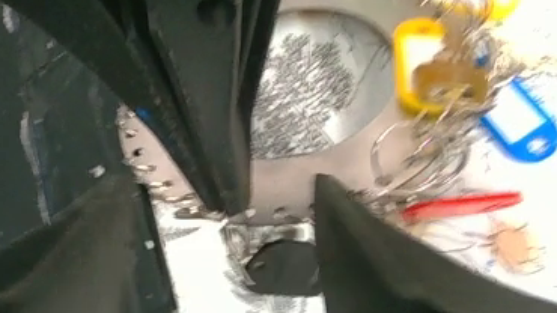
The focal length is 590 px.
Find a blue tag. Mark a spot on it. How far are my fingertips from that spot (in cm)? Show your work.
Where the fingertips would meet: at (220, 188), depth ≈ 14.9 cm
Blue tag: at (518, 124), depth ≈ 23.0 cm
Ahead = object depth - fingertip depth = 23.0 - 14.9 = 8.1 cm
Right of the fingertips ≈ 11.6 cm
Down from the fingertips ≈ -1.4 cm
Distance = sqrt(ahead^2 + right^2 + down^2) = sqrt(8.1^2 + 11.6^2 + (-1.4)^2) = 14.2 cm
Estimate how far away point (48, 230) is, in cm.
10.3
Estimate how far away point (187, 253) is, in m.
0.288
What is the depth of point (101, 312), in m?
0.107
